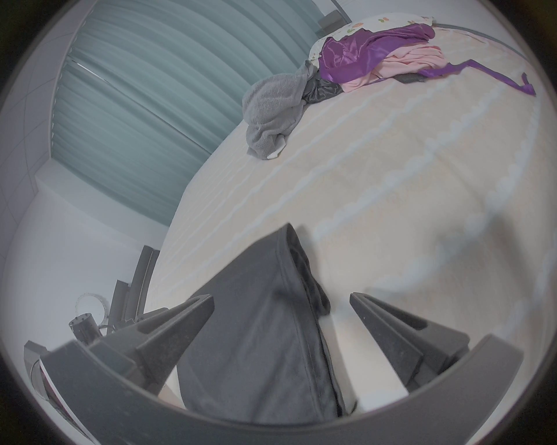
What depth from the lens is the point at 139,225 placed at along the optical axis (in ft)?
5.996

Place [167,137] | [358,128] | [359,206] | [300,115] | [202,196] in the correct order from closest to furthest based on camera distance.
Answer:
1. [359,206]
2. [358,128]
3. [300,115]
4. [202,196]
5. [167,137]

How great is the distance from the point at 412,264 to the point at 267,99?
0.376 m

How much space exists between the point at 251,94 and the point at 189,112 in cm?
129.2

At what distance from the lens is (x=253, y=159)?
364mm

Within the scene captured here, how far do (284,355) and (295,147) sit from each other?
0.293m

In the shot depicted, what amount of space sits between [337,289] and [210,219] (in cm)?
36.1

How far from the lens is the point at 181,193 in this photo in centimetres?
177.3

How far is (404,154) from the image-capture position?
114mm

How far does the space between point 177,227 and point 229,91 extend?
3.947 feet

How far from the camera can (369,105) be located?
175 millimetres

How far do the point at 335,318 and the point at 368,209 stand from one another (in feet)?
0.315

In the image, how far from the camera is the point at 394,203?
108 mm

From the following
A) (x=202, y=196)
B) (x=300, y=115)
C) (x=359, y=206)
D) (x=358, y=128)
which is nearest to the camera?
(x=359, y=206)

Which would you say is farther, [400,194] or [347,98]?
[347,98]

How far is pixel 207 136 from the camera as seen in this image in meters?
1.279

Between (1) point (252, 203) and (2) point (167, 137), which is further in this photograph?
(2) point (167, 137)

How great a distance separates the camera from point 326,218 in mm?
149

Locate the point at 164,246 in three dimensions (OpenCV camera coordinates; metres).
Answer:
(-0.754, 0.152, 0.838)

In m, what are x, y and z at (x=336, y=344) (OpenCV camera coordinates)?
(0.044, 0.093, 0.091)

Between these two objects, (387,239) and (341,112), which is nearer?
(387,239)

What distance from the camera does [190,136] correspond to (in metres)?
1.245

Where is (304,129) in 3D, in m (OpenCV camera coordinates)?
(0.052, -0.186, 0.267)
